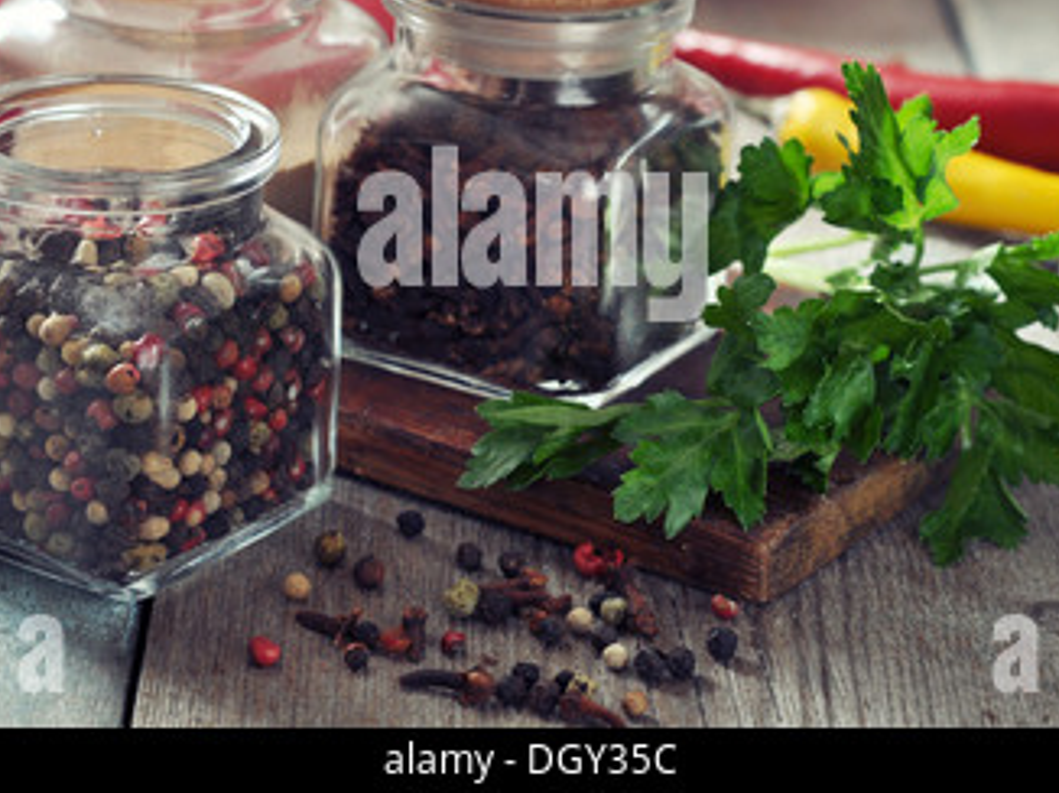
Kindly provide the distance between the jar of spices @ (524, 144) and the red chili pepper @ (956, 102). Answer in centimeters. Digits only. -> 18.4
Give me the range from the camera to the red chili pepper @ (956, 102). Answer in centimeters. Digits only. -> 74.7
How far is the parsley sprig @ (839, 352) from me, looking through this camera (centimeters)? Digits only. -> 57.5
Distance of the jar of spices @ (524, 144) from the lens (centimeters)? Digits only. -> 59.1
